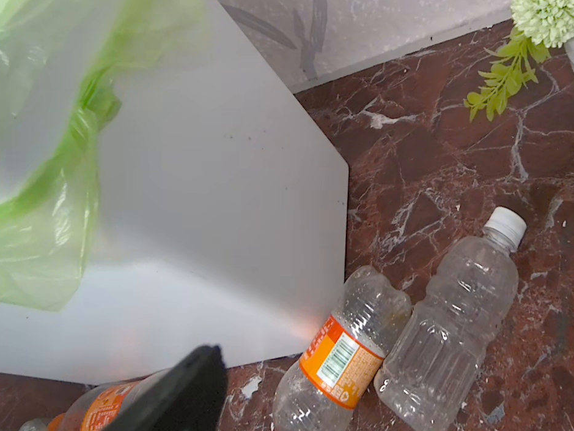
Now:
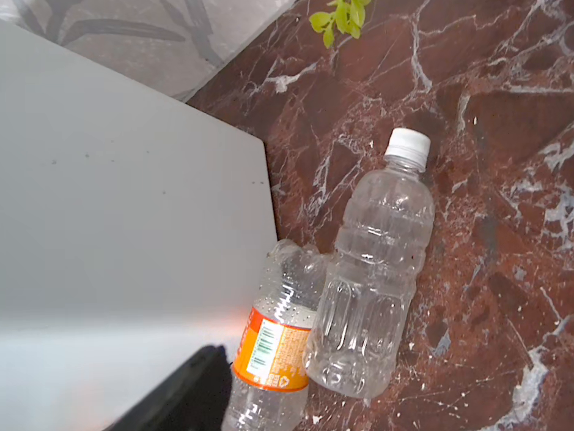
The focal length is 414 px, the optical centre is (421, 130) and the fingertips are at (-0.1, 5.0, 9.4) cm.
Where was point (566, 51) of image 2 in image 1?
out of view
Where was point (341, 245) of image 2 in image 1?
[437, 291]
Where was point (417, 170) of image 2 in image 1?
[509, 248]
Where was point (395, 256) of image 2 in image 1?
[482, 319]
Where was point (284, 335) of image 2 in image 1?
[357, 354]
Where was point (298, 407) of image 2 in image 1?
[343, 425]
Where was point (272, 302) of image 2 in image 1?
[355, 319]
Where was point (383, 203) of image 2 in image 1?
[480, 267]
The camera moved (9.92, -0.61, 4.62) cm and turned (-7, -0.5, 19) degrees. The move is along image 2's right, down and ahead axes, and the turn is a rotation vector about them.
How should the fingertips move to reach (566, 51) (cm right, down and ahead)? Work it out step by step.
Same point in image 1: out of view, so can't triangulate
Estimated depth ≈ 30.1 cm
Right of the camera ≈ 10.6 cm
Down from the camera ≈ -5.4 cm
Offset = (right, down, depth) - fingertips = (10.6, -5.4, 30.1) - (-0.1, 5.0, 9.4) = (10.7, -10.4, 20.7) cm
Would the fingertips close on that exact spot? no
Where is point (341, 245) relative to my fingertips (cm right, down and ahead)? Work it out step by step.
Same point in image 1: (437, 291)
Lens distortion: small
With the camera's turn undone = (437, 291) rotated by (7, 0.5, -19) degrees = (481, 222)
Parallax in x = 481 - 341 = 140 px
Pixels from centre = 481 - 421 = 60 px
Depth = (focal length · move right - pixels from centre · move ahead) / parallax = (414 · 9.92 - 60 · 4.62) / 140 = (4106.88 - 277.2) / 140 = 3829.68 / 140 = 27.4 cm
Right of the camera ≈ -5.3 cm
Down from the camera ≈ 7.1 cm
Offset = (right, down, depth) - fingertips = (-5.3, 7.1, 27.4) - (-0.1, 5.0, 9.4) = (-5.2, 2.1, 18.0) cm
Would the fingertips close on that exact spot? no
